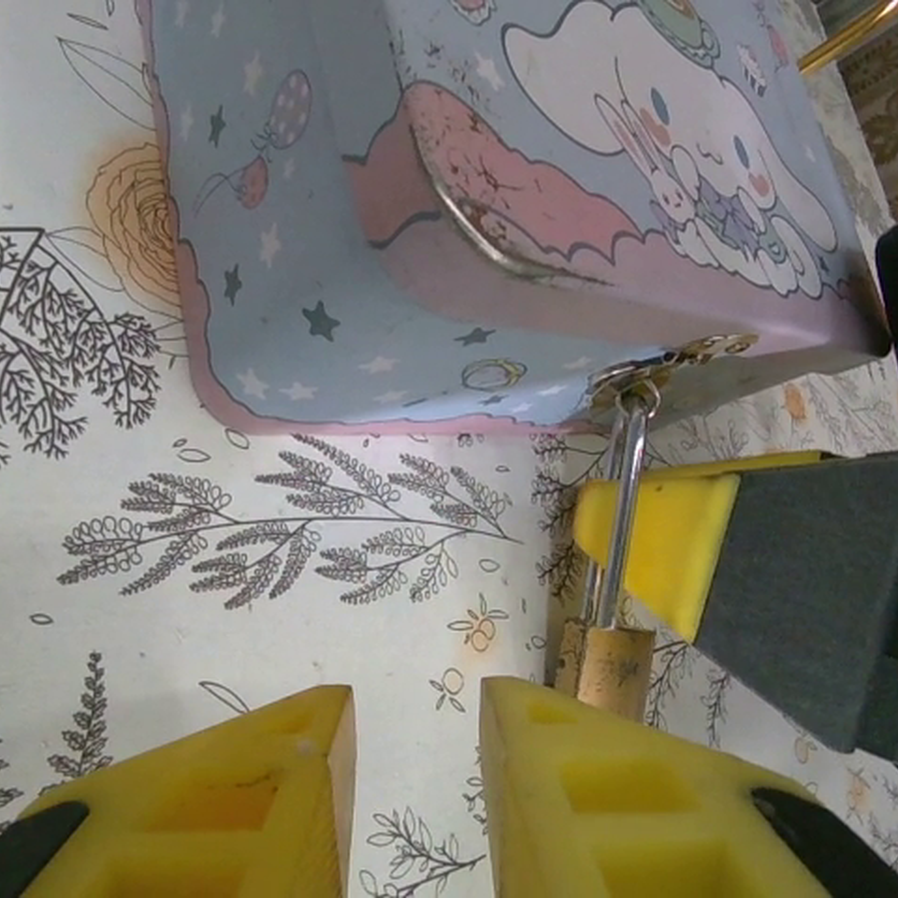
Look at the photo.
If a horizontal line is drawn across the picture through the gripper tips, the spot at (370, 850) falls below it.
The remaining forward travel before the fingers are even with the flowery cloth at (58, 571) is 0.03 m.
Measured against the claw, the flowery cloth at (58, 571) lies left.
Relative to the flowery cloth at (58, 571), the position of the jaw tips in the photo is lower.
